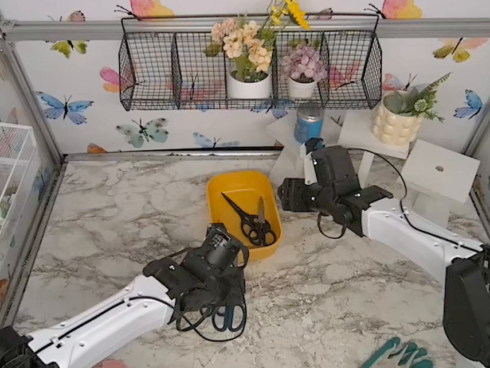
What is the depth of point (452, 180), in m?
0.977
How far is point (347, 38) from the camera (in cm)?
95.2
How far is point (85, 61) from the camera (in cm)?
103.5
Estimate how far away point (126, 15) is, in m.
0.954
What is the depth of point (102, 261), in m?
1.018
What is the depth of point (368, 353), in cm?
88.1
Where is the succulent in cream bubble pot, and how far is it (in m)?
(399, 115), 0.878 m
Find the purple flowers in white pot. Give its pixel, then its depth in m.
(302, 66), 0.900 m
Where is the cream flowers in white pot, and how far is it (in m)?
(247, 49), 0.823 m
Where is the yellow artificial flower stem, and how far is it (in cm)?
(286, 3), 83.3 cm
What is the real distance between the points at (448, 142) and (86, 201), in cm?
101.9
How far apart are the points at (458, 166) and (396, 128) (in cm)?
21.9
